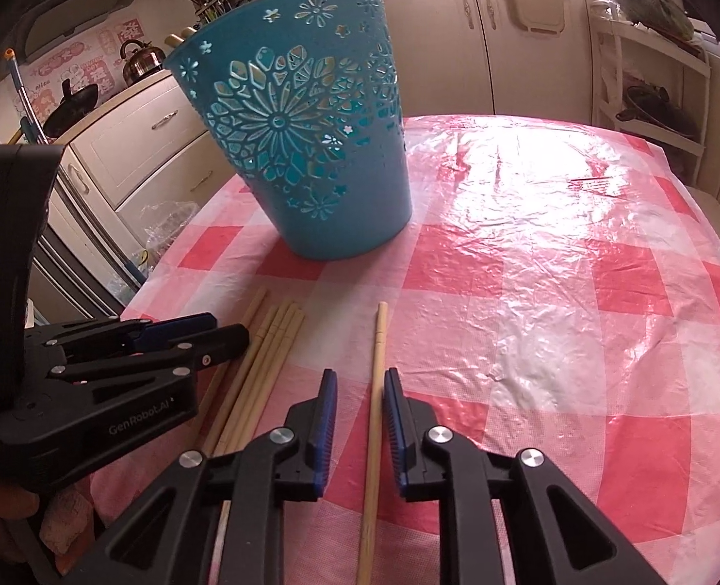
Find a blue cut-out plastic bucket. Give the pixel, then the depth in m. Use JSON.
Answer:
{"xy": [314, 151], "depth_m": 0.132}

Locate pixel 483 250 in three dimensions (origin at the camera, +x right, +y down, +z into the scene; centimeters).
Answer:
(7.4, -2.6, 16.6)

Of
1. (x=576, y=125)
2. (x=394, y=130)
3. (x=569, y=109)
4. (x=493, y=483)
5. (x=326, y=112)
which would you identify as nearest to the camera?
(x=493, y=483)

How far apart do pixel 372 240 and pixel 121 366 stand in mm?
155

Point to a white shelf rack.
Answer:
(662, 134)

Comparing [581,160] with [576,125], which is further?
[576,125]

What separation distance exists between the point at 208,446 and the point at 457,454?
12.6cm

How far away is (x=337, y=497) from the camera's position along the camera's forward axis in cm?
10.0

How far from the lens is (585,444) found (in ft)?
0.270

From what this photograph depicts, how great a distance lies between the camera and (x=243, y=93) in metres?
0.103

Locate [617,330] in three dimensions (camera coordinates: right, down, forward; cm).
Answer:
(12.9, 1.7, 10.6)

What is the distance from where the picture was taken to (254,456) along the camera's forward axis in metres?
0.067

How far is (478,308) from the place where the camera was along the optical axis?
0.467 ft

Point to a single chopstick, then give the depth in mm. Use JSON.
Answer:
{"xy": [379, 350], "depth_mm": 139}

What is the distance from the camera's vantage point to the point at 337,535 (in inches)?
3.49

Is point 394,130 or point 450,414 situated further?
point 394,130

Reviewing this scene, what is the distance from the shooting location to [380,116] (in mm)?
134

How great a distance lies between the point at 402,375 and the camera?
0.430 feet

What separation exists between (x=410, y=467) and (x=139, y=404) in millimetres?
82

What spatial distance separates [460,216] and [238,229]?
19.5cm
